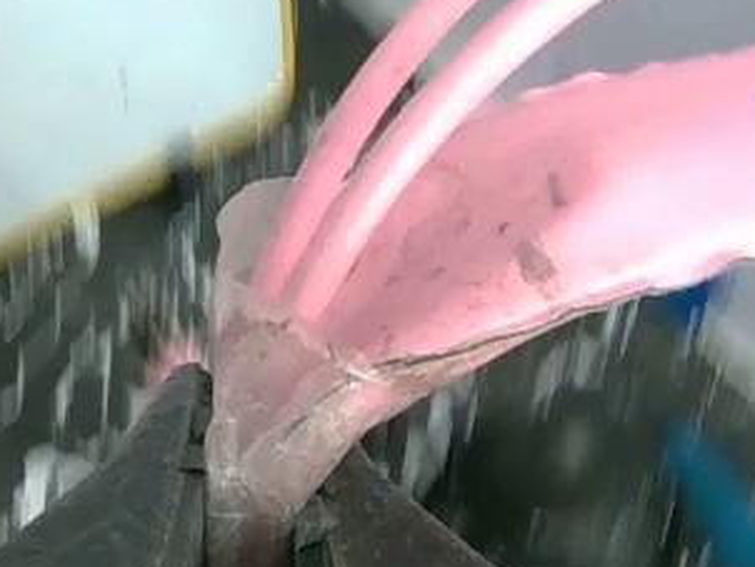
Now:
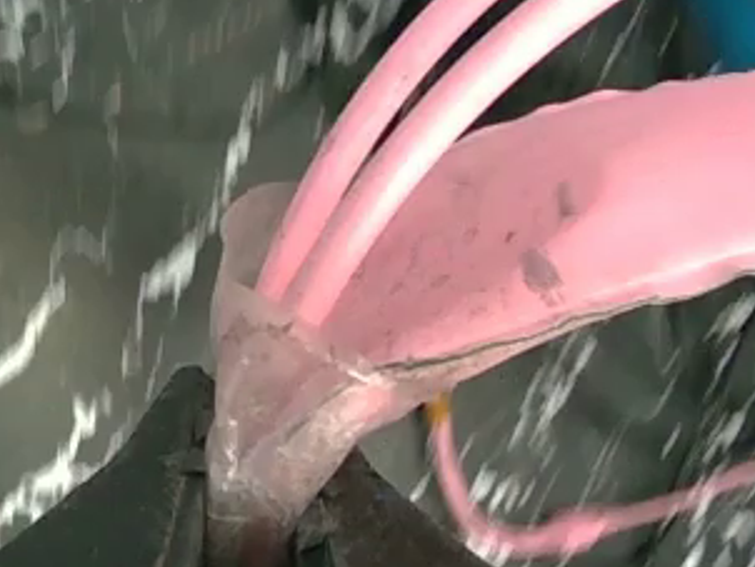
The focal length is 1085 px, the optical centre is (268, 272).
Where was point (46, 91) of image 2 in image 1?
hidden
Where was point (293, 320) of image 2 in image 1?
moved
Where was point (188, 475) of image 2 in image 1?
on the gripper
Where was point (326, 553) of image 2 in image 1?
on the gripper
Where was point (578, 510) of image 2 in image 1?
out of view
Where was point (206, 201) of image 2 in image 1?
out of view
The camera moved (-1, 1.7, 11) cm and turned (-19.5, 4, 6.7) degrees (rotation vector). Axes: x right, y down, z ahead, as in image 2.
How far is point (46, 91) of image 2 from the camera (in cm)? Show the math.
Same point in image 1: hidden, so can't triangulate
Depth ~ 43.2 cm
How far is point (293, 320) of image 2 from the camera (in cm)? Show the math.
Same point in image 1: it moved, so can't triangulate
Depth ~ 10.7 cm
